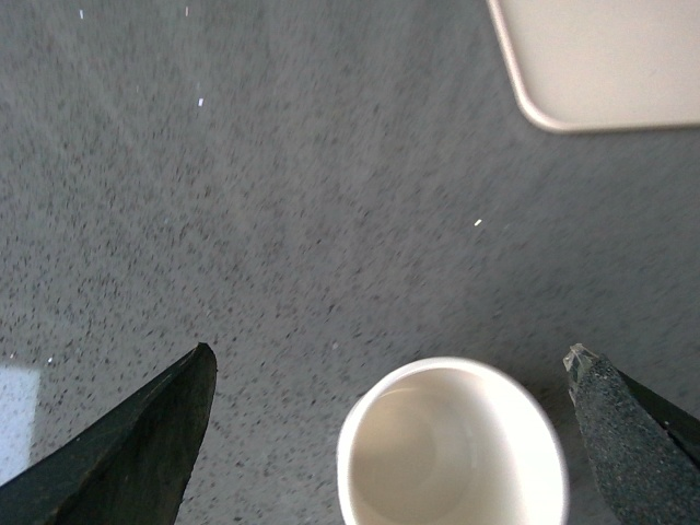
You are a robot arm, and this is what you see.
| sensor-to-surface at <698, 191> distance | 0.34 m |
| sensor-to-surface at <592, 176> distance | 0.33 m |
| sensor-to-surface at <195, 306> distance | 0.27 m |
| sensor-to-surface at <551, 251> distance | 0.31 m |
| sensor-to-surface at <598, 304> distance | 0.30 m |
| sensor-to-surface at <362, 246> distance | 0.30 m |
